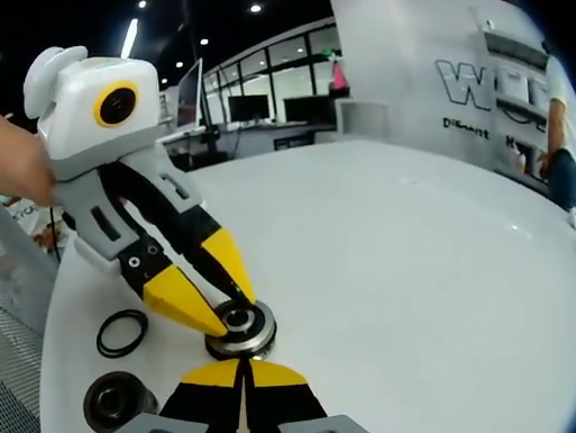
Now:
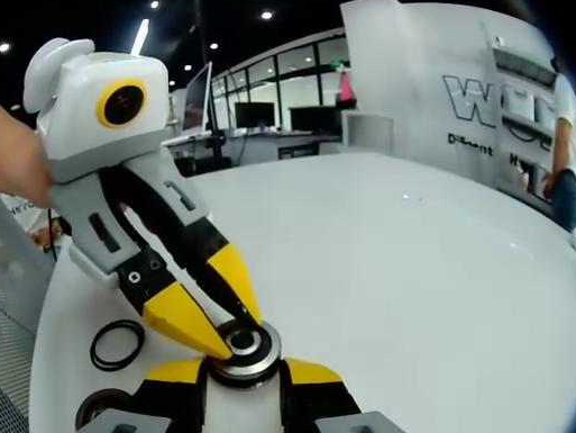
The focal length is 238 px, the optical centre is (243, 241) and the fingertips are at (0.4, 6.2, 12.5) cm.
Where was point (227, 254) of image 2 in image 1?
[220, 238]
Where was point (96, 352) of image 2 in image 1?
[102, 342]
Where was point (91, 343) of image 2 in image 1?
[97, 334]
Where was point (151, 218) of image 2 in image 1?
[148, 209]
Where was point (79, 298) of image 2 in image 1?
[84, 290]
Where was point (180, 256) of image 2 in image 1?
[176, 243]
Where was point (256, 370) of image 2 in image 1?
[251, 345]
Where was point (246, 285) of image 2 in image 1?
[239, 266]
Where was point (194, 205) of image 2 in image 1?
[188, 194]
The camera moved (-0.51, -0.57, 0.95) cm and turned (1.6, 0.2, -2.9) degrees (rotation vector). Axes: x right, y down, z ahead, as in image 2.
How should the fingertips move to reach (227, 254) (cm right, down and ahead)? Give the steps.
Match in image 1: (220, 238)
Lens distortion: small
Without the rotation = (220, 238) rotated by (-1.6, -0.2, 2.9) degrees = (219, 243)
Shift in y = 243 - 254 = -11 px
Pixels from centre = 243 - 241 = 2 px
Depth = (focal length · move down - pixels from centre · move ahead) / shift = (238 · (-0.57) - 2 · 0.95) / (-11) = (-135.66 - 1.9) / (-11) = -137.56 / (-11) = 12.5 cm
Right of the camera = (x - centre x) · depth / focal length = (227 - 243) · 12.5 / 238 = -0.8 cm
Down from the camera = (y - centre y) · depth / focal length = (254 - 241) · 12.5 / 238 = 0.7 cm
From the fingertips = (right, down, depth) - fingertips = (-0.8, 0.7, 12.5) - (0.4, 6.2, 12.5) = (-1.2, -5.5, 0.0) cm
Would the fingertips close on that exact spot? no
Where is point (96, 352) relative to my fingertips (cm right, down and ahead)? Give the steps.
Match in image 1: (102, 342)
Lens distortion: too large to triangulate
Estimated depth ≈ 13.4 cm
Right of the camera ≈ -10.6 cm
Down from the camera ≈ 8.0 cm
From the fingertips = (right, down, depth) - fingertips = (-10.6, 8.0, 13.4) - (0.4, 6.2, 12.5) = (-11.0, 1.8, 0.9) cm
Would the fingertips close on that exact spot? no
